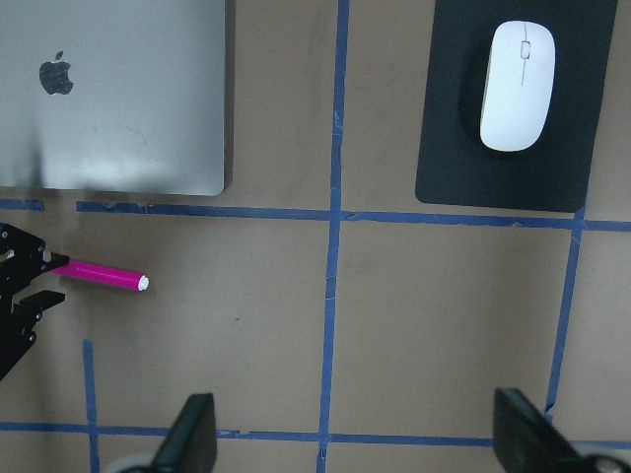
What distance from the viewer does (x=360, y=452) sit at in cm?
49.4

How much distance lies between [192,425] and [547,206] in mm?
416

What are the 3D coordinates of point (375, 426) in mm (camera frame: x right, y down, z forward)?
(61, 202, 487)

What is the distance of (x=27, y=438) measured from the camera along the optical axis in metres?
0.489

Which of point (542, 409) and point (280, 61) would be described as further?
point (542, 409)

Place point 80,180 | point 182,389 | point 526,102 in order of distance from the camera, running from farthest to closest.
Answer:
point 182,389, point 80,180, point 526,102

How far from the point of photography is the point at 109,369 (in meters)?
0.474

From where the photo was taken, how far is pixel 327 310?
46.2 cm

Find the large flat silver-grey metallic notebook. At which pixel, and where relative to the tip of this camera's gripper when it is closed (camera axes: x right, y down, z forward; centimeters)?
[127,109], offset (-18.6, -17.4, 26.0)

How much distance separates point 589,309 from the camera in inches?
18.24

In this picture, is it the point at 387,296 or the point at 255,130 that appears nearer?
the point at 255,130

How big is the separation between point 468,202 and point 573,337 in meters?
0.182

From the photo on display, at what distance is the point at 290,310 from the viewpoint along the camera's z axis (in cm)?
46.2

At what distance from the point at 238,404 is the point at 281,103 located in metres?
0.309

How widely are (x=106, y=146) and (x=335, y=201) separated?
21.9cm

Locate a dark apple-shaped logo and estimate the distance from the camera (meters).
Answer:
(57, 76), 0.413 meters

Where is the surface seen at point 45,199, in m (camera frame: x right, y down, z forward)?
(-0.261, -0.036, 0.440)

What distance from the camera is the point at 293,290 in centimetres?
45.8

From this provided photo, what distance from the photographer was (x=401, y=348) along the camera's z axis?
0.471 metres
